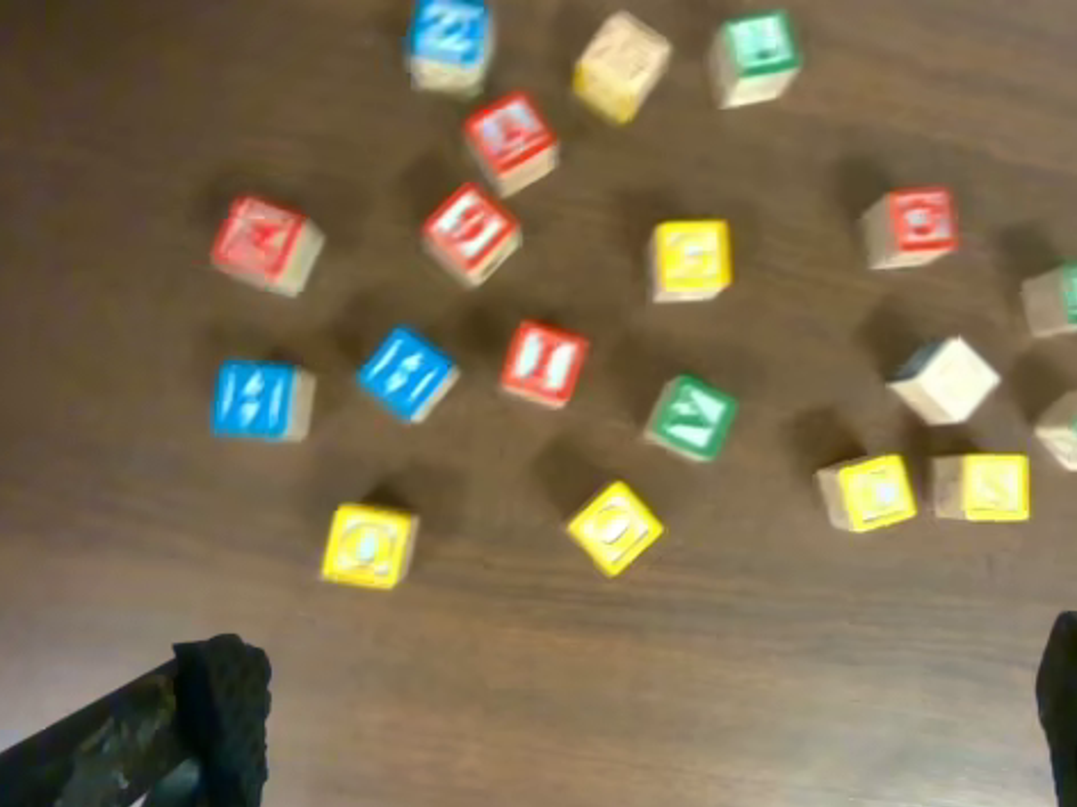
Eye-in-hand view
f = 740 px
Would a ruler show the blue cube at (409, 375) as wider than 6 cm?
A. Yes
B. No
B
Can I get the width of the yellow cube at (617, 527)?
A. 7.2 cm
B. 4.8 cm
C. 3.2 cm
C
open gripper how much for the yellow-faced cube at (692, 242)?
A. 14.1 cm
B. 7.0 cm
C. 3.5 cm
C
